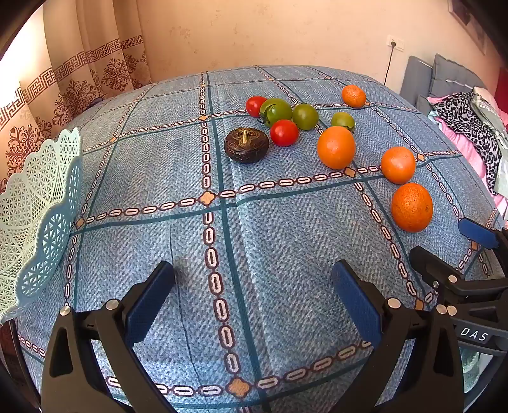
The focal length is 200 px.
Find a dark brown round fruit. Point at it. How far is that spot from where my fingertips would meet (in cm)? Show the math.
Where the fingertips would meet: pixel (251, 259), depth ~ 13.1 cm
Dark brown round fruit: pixel (246, 145), depth ~ 15.2 cm
Forward = object depth - fingertip depth = 15.2 - 13.1 = 2.1 cm
Right of the fingertips ~ -0.4 cm
Down from the fingertips ~ -8.5 cm
Straight-line distance = sqrt(forward**2 + right**2 + down**2) = sqrt(2.1**2 + (-0.4)**2 + (-8.5)**2) = 8.8 cm
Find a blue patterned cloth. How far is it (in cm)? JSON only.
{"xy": [253, 330], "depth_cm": 9.0}
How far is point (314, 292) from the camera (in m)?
0.102
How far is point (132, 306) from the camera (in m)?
0.064
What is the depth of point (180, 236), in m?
0.126
